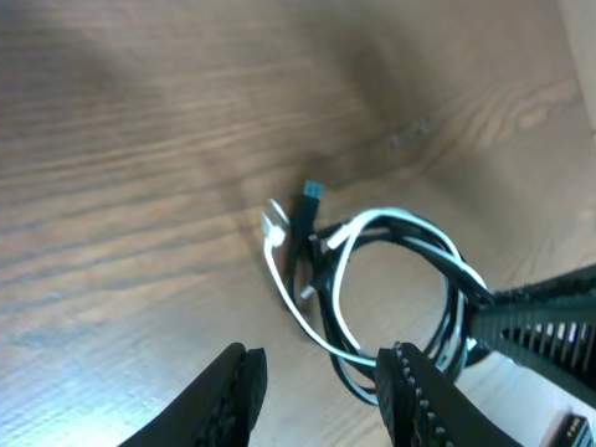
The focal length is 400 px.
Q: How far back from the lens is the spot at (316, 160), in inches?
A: About 12.7 inches.
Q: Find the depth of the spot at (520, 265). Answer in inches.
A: About 19.4 inches.
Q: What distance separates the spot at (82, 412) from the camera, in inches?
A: About 8.5 inches.
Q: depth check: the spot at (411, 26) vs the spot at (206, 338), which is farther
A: The spot at (411, 26).
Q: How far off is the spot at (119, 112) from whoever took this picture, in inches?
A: About 9.6 inches.
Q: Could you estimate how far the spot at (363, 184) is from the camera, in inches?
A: About 13.7 inches.
